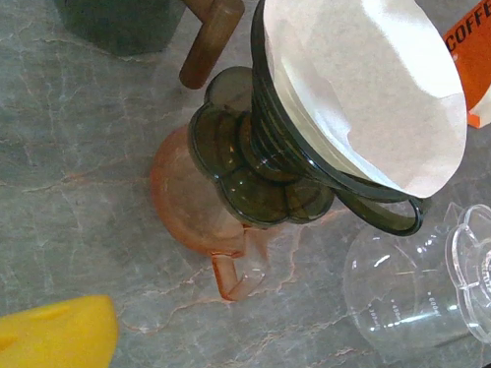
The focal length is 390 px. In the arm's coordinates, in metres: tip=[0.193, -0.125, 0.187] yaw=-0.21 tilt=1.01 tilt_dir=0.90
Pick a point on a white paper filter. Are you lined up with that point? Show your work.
White paper filter: at (365, 76)
Spot straight below the gripper: (135, 329)
Gap right in the picture ≈ 0.044 m
Gap up in the picture ≈ 0.098 m
Picture right, in the arm's axes = (cos(yaw), sin(yaw)) = (cos(-0.21), sin(-0.21)) = (0.978, -0.208)
Picture up, in the arm's axes = (-sin(yaw), cos(yaw)) = (0.208, 0.978)
Move = gap right × picture right + gap up × picture up = 0.044 × (0.978, -0.208) + 0.098 × (0.208, 0.978) = (0.063, 0.087) m
Target = tip + move = (0.193, -0.125) + (0.063, 0.087) = (0.256, -0.038) m
Distance to move = √(0.063² + 0.087²) = 0.107 m
Lined up (within 0.02 m)? 0.107 ≥ 0.02, so no
